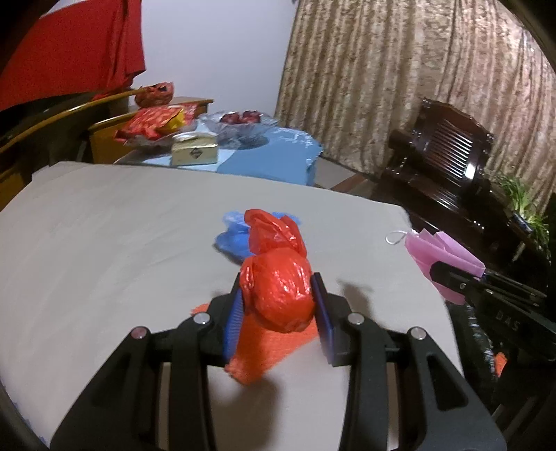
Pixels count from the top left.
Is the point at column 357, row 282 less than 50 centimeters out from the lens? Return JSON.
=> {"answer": true}
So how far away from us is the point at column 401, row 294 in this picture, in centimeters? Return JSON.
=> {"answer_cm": 27.0}
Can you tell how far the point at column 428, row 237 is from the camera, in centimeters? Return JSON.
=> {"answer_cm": 16.9}
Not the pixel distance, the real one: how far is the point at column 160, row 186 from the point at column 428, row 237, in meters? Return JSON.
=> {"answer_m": 0.474}
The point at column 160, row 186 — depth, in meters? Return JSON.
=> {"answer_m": 0.403}
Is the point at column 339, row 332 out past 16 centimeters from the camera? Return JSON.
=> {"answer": false}
